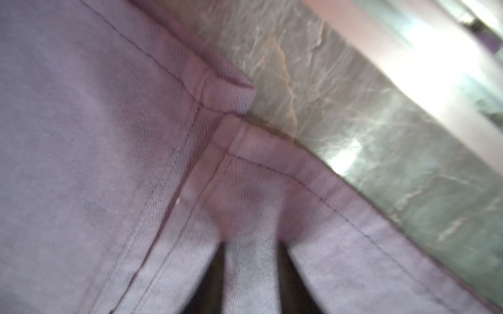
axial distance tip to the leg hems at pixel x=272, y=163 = 1.0 centimetres
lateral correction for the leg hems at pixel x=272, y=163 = Right
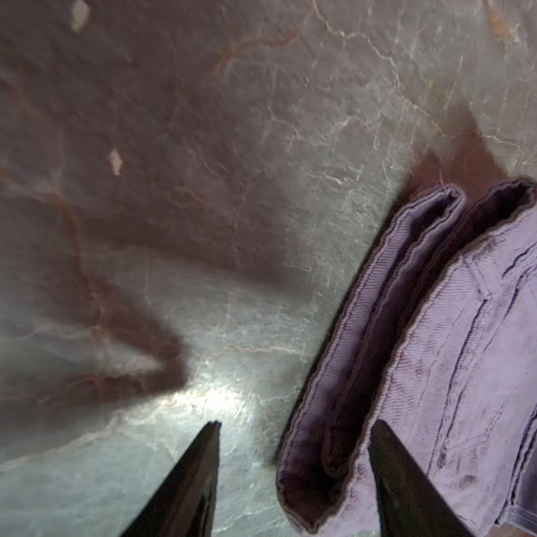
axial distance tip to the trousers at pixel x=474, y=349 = 6.3 centimetres
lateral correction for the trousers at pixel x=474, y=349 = Right
